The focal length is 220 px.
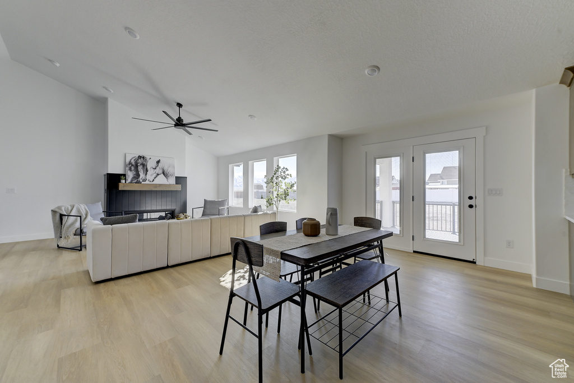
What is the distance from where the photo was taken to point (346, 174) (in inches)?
197

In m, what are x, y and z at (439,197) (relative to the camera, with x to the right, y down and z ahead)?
(2.57, 0.10, 3.78)

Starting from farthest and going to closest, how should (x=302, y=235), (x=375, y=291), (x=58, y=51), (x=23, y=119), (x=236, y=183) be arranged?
(x=236, y=183), (x=23, y=119), (x=58, y=51), (x=375, y=291), (x=302, y=235)

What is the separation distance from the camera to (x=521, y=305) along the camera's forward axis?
2.23m

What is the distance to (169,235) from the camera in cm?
327

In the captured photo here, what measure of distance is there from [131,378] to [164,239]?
2.07m

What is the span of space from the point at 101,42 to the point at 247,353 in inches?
184

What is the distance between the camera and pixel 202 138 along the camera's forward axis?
654 centimetres

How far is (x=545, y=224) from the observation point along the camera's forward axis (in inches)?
103

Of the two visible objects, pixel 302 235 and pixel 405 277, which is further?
pixel 405 277

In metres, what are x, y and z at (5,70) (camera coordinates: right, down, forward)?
(-5.89, -2.52, 4.68)

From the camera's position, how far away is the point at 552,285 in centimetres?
256

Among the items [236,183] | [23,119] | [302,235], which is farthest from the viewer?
[236,183]

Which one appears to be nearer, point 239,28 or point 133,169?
point 239,28

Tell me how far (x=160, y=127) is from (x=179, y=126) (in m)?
2.46

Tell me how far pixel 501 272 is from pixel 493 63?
2.70 meters

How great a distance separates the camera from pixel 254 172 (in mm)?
6852

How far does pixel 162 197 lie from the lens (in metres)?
6.35

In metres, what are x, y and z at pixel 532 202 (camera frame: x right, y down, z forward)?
(3.16, 0.14, 2.88)

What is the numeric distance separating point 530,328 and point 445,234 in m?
2.01

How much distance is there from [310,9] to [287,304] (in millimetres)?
2941

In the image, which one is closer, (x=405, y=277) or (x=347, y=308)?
(x=347, y=308)

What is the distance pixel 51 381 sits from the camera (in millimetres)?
1336
